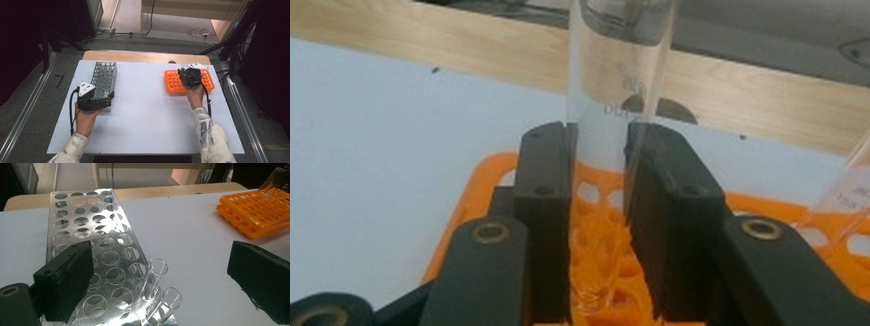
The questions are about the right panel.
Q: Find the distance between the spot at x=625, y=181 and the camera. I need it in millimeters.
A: 86mm or so.
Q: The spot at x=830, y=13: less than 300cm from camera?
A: Yes
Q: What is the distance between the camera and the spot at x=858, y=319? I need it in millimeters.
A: It's 56mm away.
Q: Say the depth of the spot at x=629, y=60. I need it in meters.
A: About 0.069m.
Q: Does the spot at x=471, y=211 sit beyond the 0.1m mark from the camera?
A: Yes
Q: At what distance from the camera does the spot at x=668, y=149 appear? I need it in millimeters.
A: 92mm, roughly.
